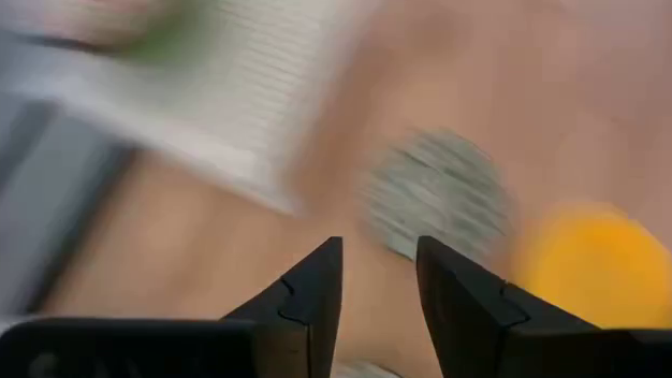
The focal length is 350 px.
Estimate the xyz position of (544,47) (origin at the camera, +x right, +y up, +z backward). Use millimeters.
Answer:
(231, 156, -381)

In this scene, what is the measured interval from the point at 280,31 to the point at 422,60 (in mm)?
169

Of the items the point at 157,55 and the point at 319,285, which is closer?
the point at 319,285

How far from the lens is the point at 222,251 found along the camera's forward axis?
1.152 feet

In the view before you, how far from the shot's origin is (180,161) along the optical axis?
0.380m

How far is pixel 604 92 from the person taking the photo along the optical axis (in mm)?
364

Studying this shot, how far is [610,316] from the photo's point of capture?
0.946 feet

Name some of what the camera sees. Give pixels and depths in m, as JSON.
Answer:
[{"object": "yellow bowl", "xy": [594, 263], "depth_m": 0.307}]

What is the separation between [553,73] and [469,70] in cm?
8.9

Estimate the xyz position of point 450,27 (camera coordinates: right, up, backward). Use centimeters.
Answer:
(13.0, 18.4, -39.5)

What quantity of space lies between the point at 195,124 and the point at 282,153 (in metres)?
0.107

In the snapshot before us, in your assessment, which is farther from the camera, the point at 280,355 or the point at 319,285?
the point at 319,285

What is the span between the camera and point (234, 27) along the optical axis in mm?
418

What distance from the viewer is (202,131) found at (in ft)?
1.270

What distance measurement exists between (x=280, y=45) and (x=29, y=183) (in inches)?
12.58

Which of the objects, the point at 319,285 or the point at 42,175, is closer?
the point at 319,285

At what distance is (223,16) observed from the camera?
424 millimetres

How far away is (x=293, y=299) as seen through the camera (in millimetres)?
67
